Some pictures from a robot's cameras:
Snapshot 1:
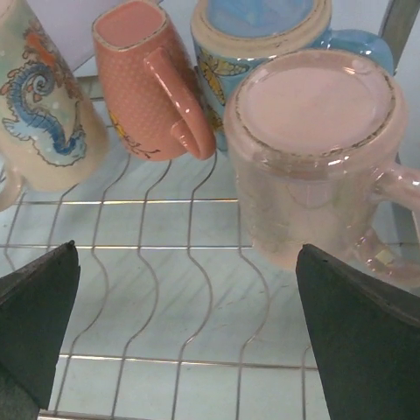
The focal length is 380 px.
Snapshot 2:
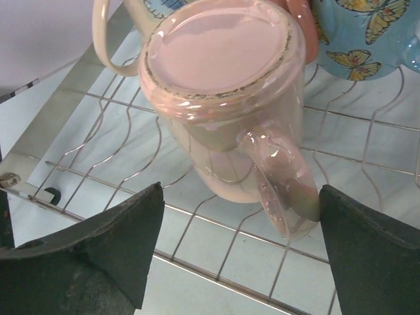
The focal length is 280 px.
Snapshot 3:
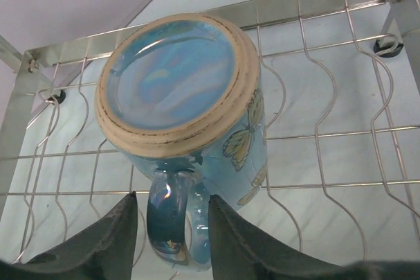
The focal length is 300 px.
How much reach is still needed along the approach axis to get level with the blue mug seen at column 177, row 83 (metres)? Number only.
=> 0.039
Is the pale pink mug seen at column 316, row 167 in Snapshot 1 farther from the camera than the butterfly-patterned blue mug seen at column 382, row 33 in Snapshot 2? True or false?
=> false
